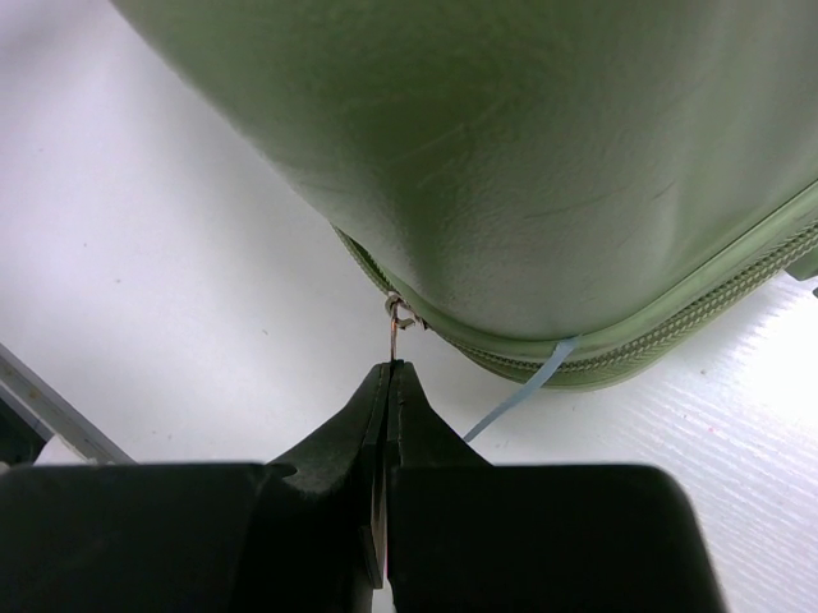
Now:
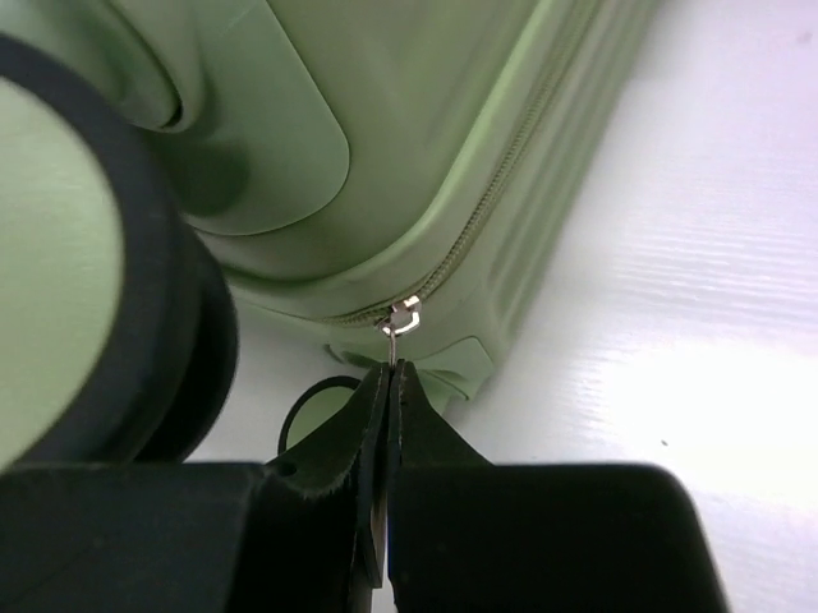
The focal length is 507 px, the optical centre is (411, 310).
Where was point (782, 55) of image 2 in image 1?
out of view
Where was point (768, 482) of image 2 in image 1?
out of view
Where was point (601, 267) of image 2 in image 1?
out of view
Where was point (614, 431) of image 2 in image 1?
out of view
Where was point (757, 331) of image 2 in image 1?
out of view
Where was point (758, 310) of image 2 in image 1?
out of view
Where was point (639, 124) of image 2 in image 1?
out of view
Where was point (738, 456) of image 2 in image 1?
out of view
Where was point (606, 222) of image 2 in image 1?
out of view
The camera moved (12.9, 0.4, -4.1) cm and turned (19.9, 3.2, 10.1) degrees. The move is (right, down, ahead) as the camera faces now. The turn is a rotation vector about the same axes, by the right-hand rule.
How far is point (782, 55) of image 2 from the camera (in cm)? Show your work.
In image 1: out of view, so can't triangulate
Estimated depth ~ 28.1 cm
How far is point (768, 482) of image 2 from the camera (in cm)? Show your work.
In image 1: out of view, so can't triangulate
Estimated depth ~ 19.6 cm
